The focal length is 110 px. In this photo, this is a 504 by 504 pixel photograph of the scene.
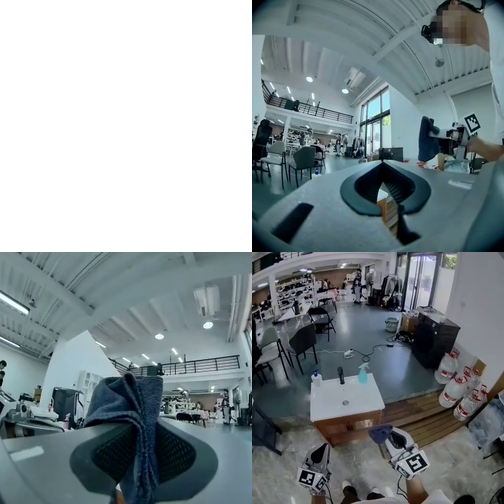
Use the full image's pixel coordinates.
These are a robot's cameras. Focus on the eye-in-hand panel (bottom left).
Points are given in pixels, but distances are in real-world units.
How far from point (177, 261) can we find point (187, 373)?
5992mm

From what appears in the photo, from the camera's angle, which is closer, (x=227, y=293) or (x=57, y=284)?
(x=57, y=284)

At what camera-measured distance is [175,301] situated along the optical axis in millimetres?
4438

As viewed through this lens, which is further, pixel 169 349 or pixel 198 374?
pixel 169 349

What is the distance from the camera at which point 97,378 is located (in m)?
4.77

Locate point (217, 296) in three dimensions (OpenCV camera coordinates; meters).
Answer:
(3.617, -3.302, 2.810)

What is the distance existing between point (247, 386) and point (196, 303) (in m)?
4.59

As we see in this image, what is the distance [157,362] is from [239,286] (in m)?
6.49

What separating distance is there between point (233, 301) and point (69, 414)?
6001 millimetres

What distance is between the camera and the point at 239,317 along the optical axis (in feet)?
9.58

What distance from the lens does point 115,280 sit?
1344 millimetres

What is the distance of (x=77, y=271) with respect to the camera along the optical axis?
123.0 cm

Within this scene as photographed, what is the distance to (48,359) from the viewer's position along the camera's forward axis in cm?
528.2

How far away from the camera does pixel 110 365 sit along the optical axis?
553.5cm

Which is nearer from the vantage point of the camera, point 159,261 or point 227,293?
point 159,261

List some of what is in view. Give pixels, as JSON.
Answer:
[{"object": "cloth", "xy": [147, 434]}]

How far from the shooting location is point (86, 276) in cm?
132.3

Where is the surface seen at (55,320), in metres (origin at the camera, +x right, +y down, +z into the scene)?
(-1.924, -1.427, 2.538)
